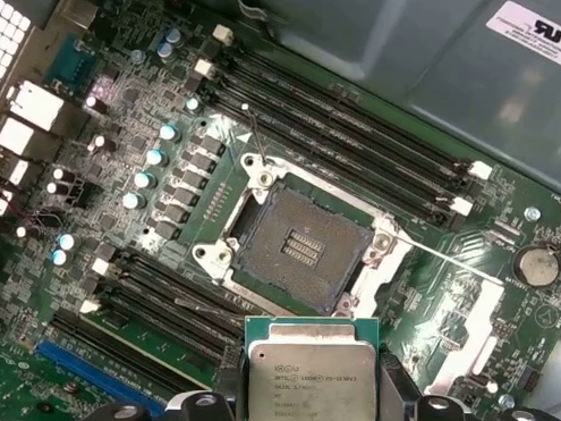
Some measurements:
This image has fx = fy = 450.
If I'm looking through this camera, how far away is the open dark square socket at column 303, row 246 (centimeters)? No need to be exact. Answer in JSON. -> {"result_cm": 24}
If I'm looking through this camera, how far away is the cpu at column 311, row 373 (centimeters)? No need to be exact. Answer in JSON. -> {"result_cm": 15}
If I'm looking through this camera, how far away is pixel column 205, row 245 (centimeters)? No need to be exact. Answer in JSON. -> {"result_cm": 24}
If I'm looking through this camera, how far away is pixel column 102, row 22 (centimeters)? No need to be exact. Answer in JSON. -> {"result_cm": 24}
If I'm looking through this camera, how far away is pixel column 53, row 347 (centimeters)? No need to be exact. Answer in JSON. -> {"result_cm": 25}
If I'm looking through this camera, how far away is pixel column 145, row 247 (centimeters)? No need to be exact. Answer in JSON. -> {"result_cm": 25}
